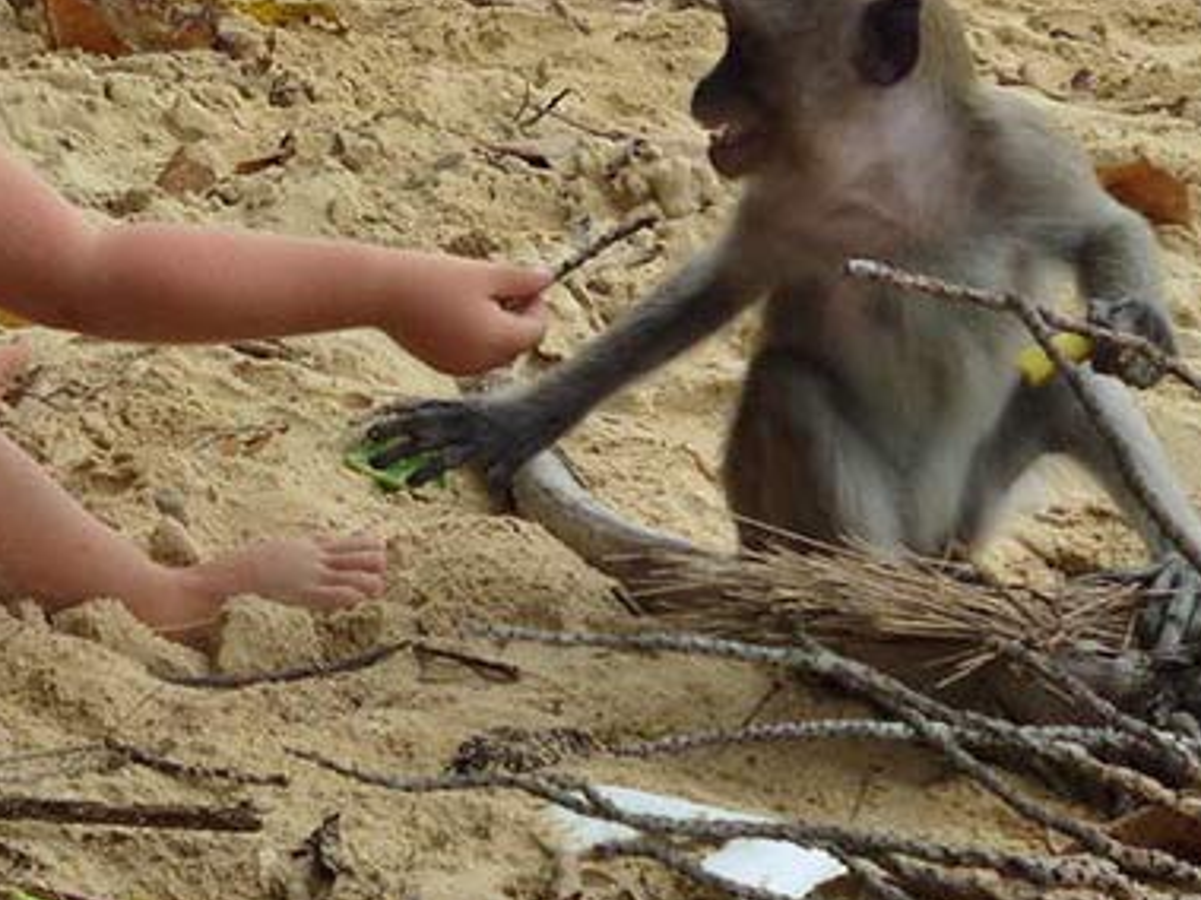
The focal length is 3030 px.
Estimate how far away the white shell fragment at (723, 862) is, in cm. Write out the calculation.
Endpoints: (544, 810), (847, 870)
Physical size ≈ 30.3 cm
Size in pixels = sqrt((847 - 544)^2 + (870 - 810)^2) = 309 px
Distance = focal length * physical size / size in pixels = 3030 * 30.3 / 309 = 297.1 cm
